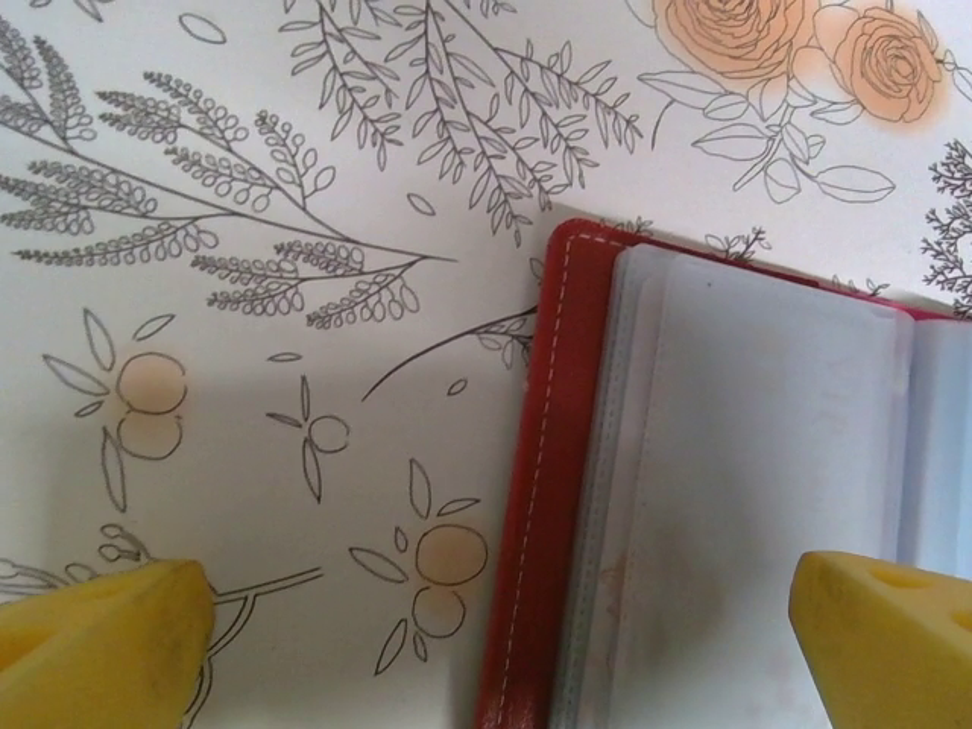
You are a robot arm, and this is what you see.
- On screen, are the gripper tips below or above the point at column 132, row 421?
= below
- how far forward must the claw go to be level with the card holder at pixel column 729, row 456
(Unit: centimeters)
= 2.1
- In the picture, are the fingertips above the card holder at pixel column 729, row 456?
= no
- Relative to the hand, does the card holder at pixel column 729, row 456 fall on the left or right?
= right
